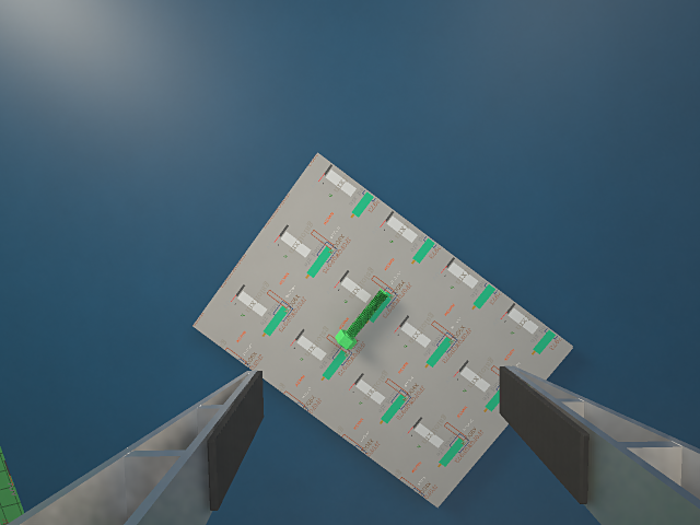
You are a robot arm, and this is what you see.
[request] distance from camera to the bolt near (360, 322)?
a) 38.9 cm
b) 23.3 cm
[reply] b) 23.3 cm
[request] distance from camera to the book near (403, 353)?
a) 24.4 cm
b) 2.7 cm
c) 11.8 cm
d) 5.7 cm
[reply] a) 24.4 cm
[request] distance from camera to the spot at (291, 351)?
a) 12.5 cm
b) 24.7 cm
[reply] b) 24.7 cm
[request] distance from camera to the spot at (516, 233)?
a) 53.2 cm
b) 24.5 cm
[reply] b) 24.5 cm
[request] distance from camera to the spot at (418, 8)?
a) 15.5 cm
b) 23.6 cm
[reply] b) 23.6 cm
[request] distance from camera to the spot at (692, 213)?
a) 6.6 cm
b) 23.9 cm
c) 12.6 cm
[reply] b) 23.9 cm
